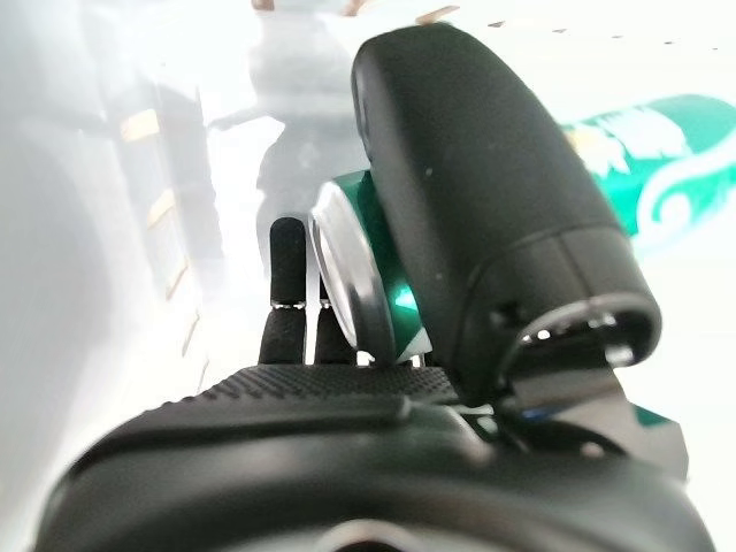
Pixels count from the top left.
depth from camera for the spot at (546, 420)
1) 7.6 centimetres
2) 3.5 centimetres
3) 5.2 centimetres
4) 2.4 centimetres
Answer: 3
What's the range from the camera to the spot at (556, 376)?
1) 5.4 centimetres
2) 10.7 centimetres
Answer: 1
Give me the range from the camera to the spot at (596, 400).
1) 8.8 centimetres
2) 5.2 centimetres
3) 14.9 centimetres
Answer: 2
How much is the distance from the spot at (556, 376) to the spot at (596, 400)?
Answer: 0.6 centimetres
